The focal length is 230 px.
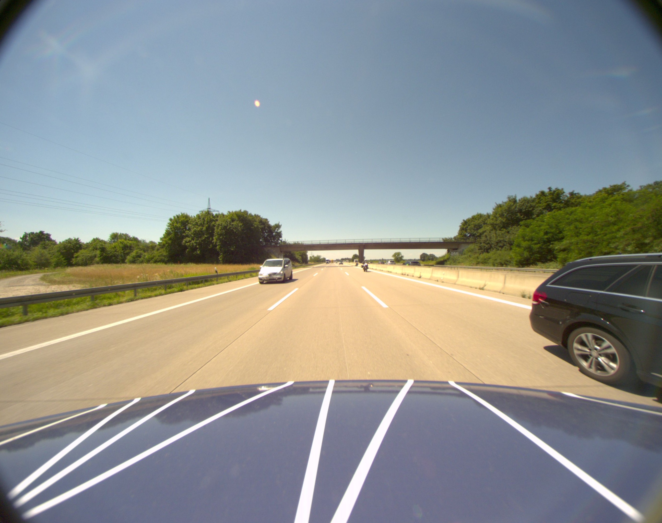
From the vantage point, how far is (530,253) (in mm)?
36286

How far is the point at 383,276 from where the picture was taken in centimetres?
2110

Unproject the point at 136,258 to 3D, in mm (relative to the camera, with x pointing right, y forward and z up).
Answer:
(-61022, 72226, 1838)

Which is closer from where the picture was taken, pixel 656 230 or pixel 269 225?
pixel 656 230

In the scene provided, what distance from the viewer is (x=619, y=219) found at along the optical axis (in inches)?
962

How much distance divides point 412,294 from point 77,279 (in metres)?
33.9

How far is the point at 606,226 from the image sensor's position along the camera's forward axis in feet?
84.3

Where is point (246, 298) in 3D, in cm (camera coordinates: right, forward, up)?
(-401, 1093, -162)

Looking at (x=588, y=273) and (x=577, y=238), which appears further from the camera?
(x=577, y=238)

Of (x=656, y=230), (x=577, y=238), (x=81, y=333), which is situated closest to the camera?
(x=81, y=333)

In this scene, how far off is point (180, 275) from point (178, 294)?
9248 millimetres

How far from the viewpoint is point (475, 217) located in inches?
2680

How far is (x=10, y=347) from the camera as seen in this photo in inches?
201

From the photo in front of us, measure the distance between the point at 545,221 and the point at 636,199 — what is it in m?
9.38

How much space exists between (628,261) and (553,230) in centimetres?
1312

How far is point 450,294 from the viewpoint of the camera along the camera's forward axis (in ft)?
33.9

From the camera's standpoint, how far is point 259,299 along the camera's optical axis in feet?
34.7

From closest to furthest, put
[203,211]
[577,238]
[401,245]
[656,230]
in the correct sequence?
1. [656,230]
2. [577,238]
3. [401,245]
4. [203,211]

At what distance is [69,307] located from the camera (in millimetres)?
10463

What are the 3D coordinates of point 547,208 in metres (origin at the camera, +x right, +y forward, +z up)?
(44.38, 47.82, 11.48)

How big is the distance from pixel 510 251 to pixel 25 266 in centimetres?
9380

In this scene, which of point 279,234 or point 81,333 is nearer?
point 81,333

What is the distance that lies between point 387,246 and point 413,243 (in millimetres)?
6820
